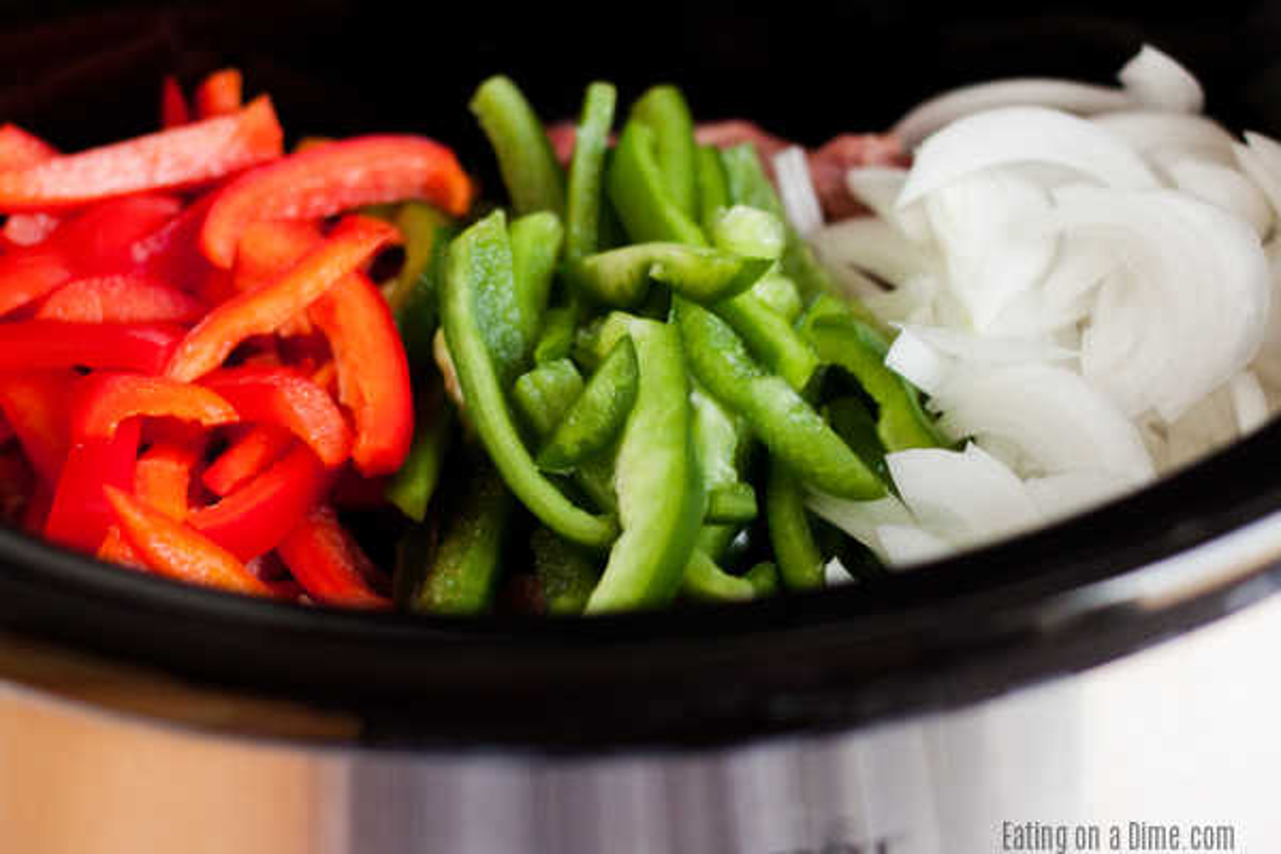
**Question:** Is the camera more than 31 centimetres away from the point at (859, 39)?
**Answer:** yes

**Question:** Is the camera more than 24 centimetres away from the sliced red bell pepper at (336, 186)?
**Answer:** yes

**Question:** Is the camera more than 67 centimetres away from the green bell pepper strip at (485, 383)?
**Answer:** no

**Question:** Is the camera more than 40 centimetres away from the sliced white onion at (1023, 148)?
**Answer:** yes

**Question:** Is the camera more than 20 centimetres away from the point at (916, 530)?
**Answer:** yes

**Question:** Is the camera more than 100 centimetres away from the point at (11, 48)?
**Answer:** no

